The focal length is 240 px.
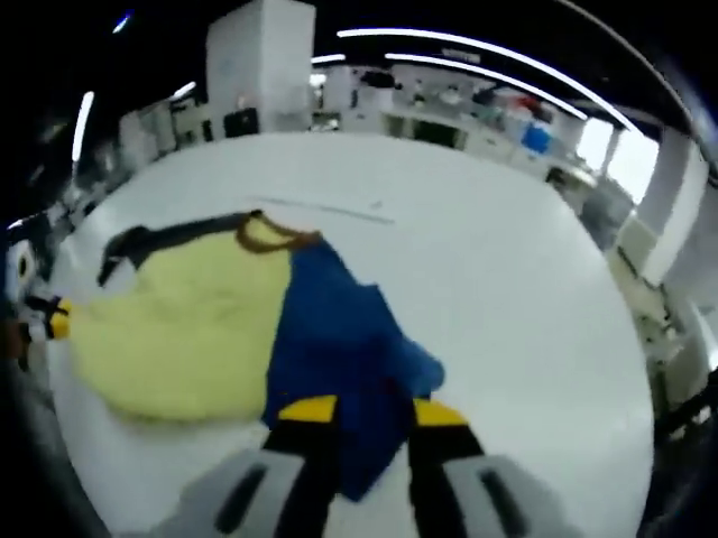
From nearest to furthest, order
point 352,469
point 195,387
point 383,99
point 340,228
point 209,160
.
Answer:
point 352,469, point 195,387, point 340,228, point 209,160, point 383,99

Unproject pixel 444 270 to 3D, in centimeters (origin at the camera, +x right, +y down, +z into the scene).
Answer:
(8.6, -2.2, 25.7)

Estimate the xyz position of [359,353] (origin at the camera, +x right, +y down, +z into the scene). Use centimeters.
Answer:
(-0.7, 4.7, 17.0)

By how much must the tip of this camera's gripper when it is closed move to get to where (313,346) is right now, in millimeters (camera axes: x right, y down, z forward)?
(-52, -13, 41)

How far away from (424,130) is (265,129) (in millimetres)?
1951

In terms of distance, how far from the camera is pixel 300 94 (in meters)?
1.741

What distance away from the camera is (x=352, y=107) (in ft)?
5.867

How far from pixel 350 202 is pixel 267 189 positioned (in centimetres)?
17.9

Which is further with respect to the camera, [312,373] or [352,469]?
[312,373]

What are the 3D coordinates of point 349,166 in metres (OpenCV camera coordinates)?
(-0.044, -0.283, 0.483)

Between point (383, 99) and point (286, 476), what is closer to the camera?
point (286, 476)

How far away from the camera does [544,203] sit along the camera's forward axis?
46.5cm

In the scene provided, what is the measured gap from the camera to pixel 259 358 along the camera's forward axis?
16.6 centimetres

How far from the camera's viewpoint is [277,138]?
76.9 cm

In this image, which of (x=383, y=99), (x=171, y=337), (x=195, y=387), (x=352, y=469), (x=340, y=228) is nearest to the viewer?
(x=352, y=469)

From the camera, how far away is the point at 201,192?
418 mm

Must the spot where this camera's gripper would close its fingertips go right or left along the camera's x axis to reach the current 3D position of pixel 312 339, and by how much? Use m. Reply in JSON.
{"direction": "left", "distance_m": 0.054}

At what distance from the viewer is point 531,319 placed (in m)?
0.212

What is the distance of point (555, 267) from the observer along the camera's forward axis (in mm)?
280

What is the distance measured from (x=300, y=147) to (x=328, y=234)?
53.2 centimetres

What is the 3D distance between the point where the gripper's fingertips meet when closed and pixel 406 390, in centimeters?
1.1

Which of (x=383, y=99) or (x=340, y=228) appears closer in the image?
(x=340, y=228)

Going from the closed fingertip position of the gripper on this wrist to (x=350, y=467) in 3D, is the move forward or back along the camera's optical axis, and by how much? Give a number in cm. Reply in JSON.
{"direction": "back", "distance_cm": 2.1}

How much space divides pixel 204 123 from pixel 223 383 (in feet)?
12.211

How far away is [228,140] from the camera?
893 mm

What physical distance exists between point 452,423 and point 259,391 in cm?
13.3

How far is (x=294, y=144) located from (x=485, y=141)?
69.15 inches
